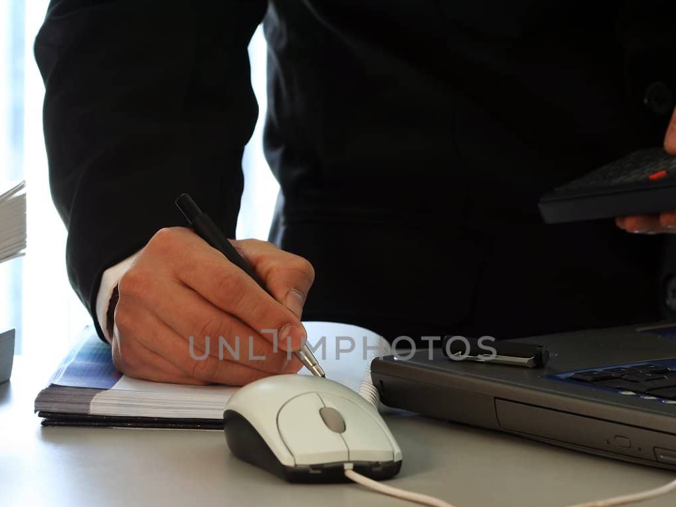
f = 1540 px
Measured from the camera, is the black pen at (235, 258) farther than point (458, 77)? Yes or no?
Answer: No.
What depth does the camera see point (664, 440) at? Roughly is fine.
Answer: Looks like 79 cm.
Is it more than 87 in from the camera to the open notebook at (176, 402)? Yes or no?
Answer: No.
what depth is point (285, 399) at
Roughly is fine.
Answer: Maybe 80 cm.
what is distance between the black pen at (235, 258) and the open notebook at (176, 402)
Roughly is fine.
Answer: Roughly 10 cm.
